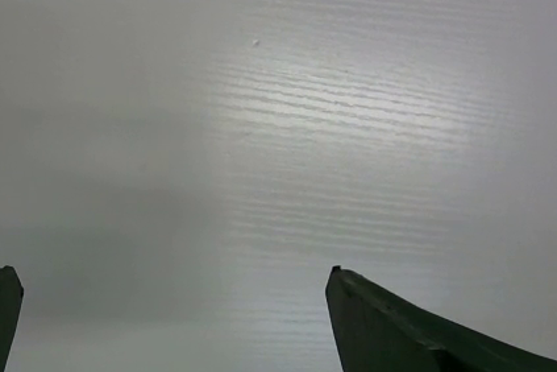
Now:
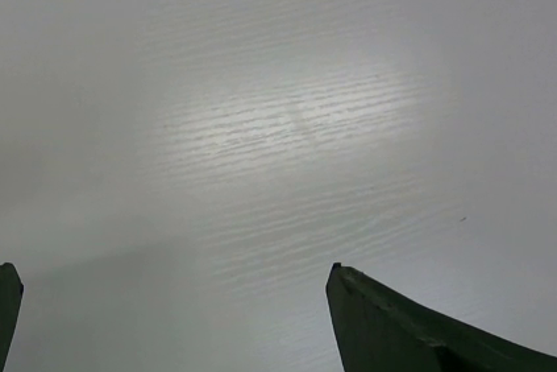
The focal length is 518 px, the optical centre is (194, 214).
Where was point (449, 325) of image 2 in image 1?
on the gripper
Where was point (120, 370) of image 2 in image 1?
[193, 339]
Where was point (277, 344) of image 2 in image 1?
hidden
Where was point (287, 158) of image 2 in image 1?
[447, 182]
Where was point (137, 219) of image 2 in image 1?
[270, 192]
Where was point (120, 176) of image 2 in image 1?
[271, 139]
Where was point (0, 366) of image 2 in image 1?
on the gripper
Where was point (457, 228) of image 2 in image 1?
out of view
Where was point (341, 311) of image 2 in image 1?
on the gripper
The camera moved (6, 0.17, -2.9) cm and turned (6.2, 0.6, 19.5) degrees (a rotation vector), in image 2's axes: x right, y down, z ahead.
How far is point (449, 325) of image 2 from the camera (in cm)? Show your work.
Same point in image 1: it moves with the camera, so can't triangulate
Depth ≈ 9.7 cm
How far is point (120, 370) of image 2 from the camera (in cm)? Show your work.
Same point in image 1: (193, 339)
Lens distortion: small
With the camera's turn undone = (193, 339) rotated by (-6.2, -0.6, -19.5) degrees = (240, 393)
Disparity in x = 240 - 120 = 120 px
Pixels from centre = 240 - 194 = 46 px
Depth = (focal length × move right - pixels from centre × move ahead) / disparity = (518 × 6 - 46 × (-2.9)) / 120 = (3108 - (-133.4)) / 120 = 3241.4 / 120 = 27.0 cm
